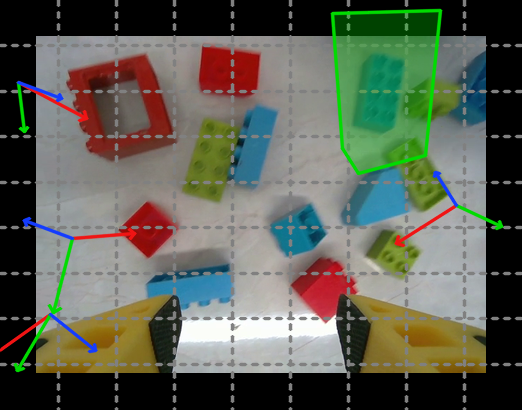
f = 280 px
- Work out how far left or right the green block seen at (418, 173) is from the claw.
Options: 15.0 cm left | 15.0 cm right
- 15.0 cm right
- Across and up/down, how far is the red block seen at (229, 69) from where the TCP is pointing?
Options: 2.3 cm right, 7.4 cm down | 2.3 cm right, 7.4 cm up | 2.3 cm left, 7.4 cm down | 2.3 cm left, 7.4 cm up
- 2.3 cm left, 7.4 cm up
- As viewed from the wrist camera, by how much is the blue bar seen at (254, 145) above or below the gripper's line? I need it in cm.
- 2.0 cm up.
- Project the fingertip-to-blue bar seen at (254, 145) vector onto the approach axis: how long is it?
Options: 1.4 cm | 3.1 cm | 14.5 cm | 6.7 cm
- 14.5 cm
